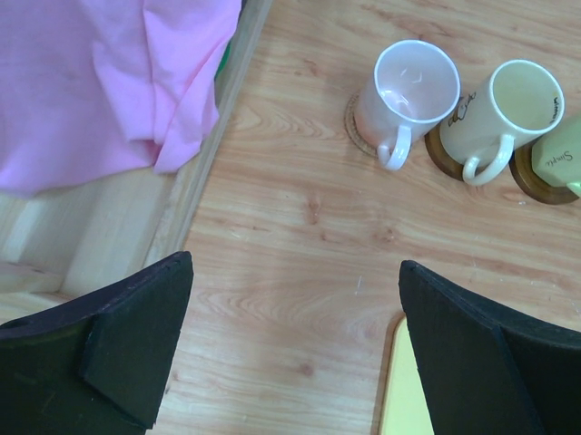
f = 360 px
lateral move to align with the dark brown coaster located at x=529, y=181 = 283 millimeters right.
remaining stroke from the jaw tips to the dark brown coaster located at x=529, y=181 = 239 millimeters.
